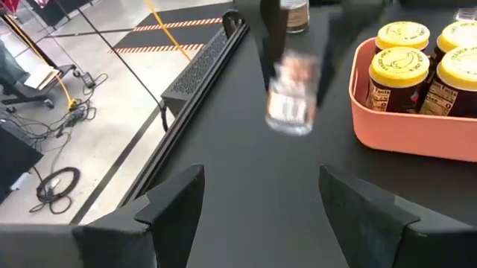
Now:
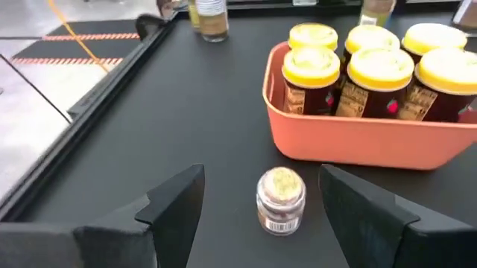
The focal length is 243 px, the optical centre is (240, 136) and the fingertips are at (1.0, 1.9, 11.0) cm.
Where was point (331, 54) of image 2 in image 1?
[420, 55]
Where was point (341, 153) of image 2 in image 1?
[422, 146]
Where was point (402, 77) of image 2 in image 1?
out of view
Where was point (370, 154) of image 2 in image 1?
[454, 149]
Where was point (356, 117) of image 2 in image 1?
[441, 114]
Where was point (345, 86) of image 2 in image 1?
[433, 84]
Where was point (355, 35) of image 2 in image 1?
[449, 33]
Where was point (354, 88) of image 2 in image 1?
[442, 87]
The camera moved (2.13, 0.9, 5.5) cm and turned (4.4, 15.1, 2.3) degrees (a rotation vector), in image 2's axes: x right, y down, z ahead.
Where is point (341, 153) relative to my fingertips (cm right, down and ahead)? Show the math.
In image 1: (422, 146)
Lens distortion: small
Without the rotation = (422, 146) rotated by (-4.4, -15.1, -2.3) degrees = (338, 157)
Shift in y = 157 - 153 = 4 px, too small to triangulate
Depth by eye: about 24.2 cm
Right of the camera = (x - centre x) * depth / focal length = (341 - 240) * 24.2 / 243 = 10.1 cm
Down from the camera = (y - centre y) * depth / focal length = (153 - 136) * 24.2 / 243 = 1.7 cm
Offset = (right, down, depth) - fingertips = (10.1, 1.7, 24.2) - (1.0, 1.9, 11.0) = (9.1, -0.2, 13.2) cm
Between the fingers? no
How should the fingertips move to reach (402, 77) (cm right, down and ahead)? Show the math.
In image 1: out of view, so can't triangulate
Depth by eye: about 18.9 cm
Right of the camera: about 12.8 cm
Down from the camera: about -4.7 cm
Offset = (right, down, depth) - fingertips = (12.8, -4.7, 18.9) - (1.0, 1.9, 11.0) = (11.8, -6.6, 7.9) cm
Between the fingers? no
